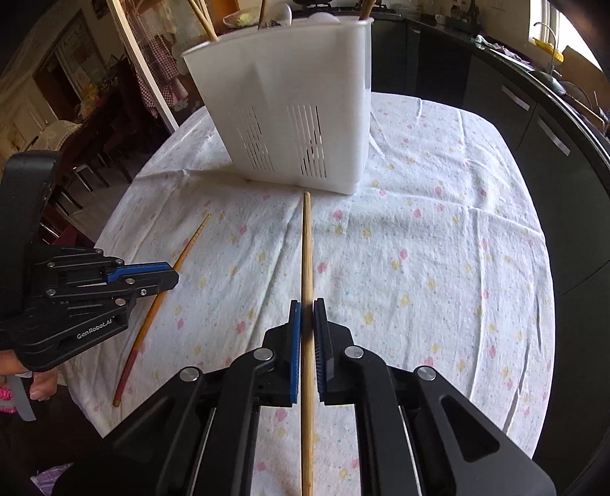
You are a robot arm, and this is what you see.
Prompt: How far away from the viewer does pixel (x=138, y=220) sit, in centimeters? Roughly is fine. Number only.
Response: 26

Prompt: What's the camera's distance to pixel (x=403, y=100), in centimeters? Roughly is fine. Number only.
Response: 30

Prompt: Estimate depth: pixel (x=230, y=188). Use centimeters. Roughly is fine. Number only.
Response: 25

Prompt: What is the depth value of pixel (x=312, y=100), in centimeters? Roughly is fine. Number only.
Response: 14

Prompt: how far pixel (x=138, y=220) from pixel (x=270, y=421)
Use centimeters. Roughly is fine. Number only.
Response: 28

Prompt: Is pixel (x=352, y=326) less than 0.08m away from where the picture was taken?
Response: no

